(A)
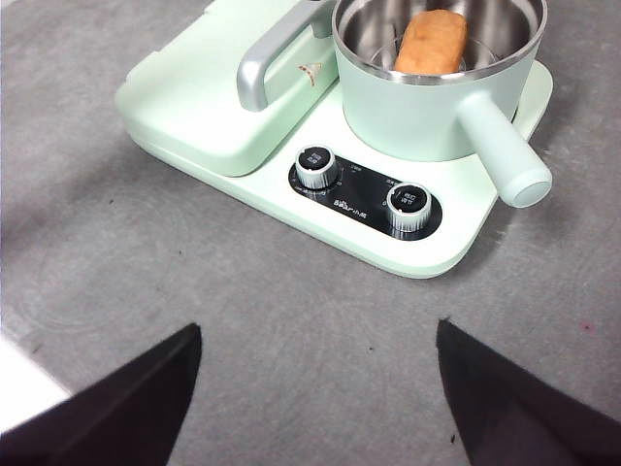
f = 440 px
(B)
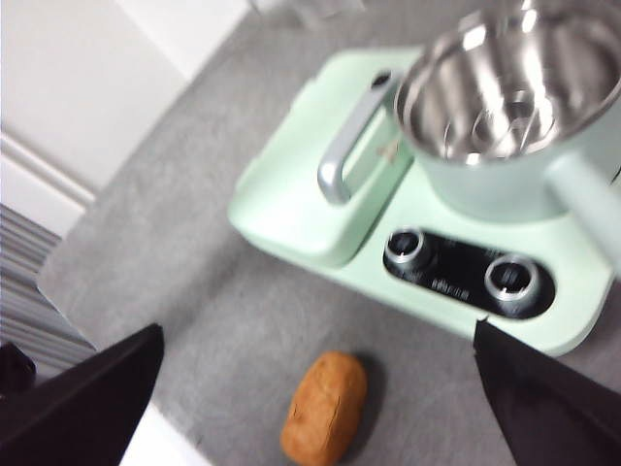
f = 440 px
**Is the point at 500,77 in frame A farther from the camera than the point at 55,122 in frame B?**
no

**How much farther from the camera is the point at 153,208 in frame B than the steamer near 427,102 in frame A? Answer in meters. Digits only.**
0.413

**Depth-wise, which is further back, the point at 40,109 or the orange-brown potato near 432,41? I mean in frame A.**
point at 40,109

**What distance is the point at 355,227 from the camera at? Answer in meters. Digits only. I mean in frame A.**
0.341

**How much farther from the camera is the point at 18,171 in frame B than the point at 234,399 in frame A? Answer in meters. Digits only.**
1.001

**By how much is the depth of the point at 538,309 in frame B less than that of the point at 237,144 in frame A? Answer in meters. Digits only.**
0.070

